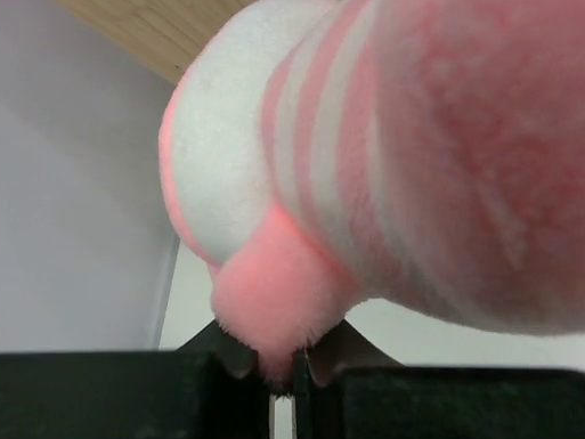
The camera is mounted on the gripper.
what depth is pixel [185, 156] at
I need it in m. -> 0.114
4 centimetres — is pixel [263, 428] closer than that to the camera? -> nope
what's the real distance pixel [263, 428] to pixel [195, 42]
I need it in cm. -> 49.8
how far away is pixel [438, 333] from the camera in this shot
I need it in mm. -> 501
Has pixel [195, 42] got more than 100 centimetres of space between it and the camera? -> nope
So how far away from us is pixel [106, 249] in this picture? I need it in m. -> 0.669
